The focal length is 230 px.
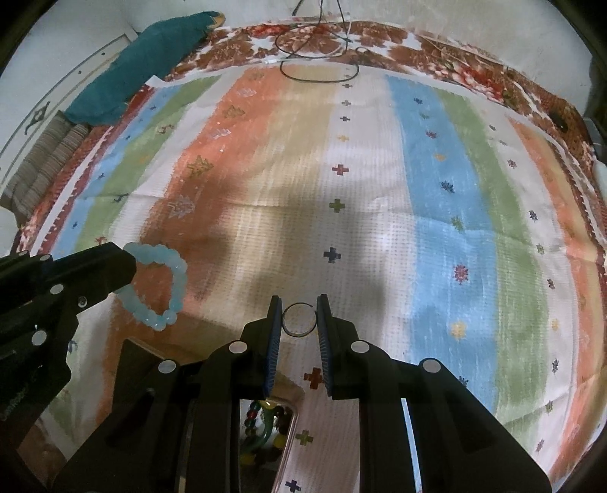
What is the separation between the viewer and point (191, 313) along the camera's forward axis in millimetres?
202

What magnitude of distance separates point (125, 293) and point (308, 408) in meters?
0.162

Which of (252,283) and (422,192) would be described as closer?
(252,283)

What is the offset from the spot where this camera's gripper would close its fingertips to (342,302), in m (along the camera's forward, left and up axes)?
(0.072, -0.034, -0.011)

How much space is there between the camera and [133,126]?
0.380 metres

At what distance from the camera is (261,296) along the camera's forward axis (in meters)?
0.209

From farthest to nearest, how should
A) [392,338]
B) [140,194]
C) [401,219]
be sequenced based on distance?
[140,194], [401,219], [392,338]

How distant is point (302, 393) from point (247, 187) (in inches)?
8.85

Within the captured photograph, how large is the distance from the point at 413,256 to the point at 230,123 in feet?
1.068

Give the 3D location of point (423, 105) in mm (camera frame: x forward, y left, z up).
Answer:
(334, -228, 269)

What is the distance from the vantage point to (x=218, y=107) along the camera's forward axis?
0.350m

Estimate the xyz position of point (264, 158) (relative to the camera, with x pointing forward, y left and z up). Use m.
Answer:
(0.283, 0.049, 0.116)

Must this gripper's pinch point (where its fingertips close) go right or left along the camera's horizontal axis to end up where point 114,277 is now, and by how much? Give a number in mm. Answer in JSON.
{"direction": "left", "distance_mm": 89}

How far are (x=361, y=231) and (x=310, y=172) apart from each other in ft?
0.321

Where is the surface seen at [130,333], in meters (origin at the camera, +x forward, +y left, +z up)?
(0.183, 0.180, -0.090)

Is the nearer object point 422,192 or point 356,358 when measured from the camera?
point 356,358

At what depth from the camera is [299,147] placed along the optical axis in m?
0.288

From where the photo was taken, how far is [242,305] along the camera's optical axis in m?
0.206

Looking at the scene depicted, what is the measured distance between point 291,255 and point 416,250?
0.124 m

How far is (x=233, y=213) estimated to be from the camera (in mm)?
250

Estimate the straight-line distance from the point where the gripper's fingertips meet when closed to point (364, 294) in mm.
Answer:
91

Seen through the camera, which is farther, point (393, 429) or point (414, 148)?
point (414, 148)

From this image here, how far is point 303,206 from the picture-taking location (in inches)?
9.73

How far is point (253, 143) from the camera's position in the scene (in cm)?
29.8

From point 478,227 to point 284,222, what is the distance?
0.229 metres

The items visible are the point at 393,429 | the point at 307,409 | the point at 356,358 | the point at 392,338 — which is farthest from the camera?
the point at 392,338

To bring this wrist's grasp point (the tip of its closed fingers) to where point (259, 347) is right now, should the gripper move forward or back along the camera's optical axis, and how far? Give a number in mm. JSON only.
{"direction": "back", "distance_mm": 49}
